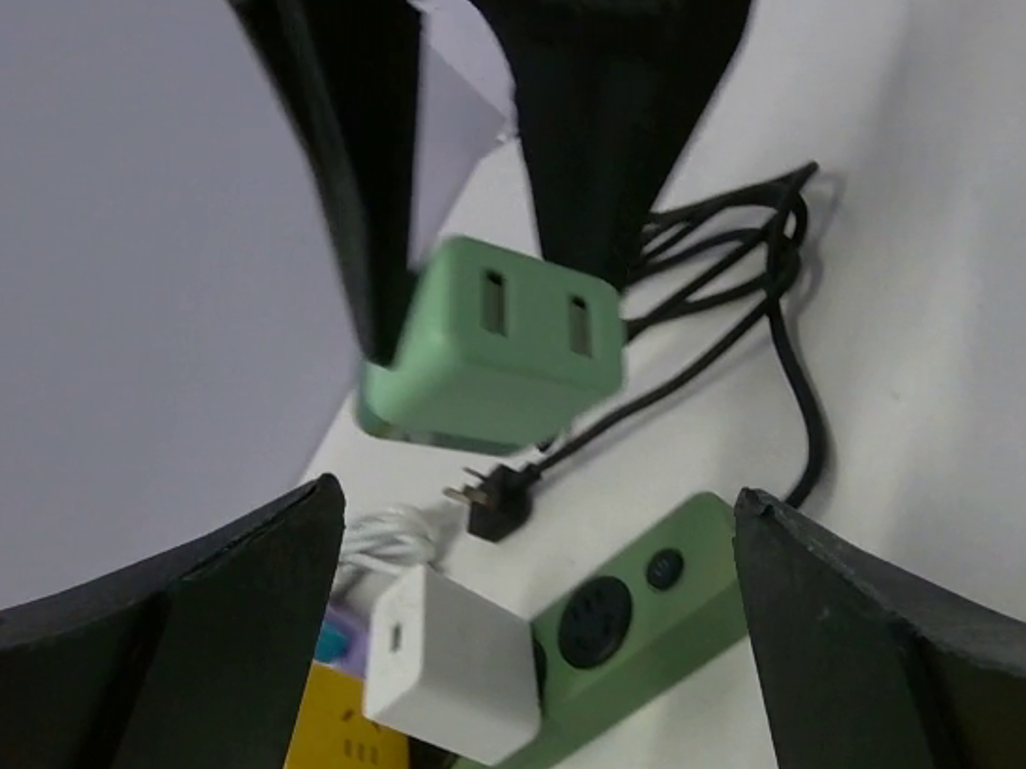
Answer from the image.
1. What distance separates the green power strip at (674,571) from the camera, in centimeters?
Approximately 26.4 cm.
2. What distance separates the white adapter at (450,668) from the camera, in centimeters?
Approximately 24.9 cm.
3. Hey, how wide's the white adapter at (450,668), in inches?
The white adapter at (450,668): about 2.6 in.
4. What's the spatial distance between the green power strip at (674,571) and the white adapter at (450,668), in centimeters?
Estimated: 8.6 cm.
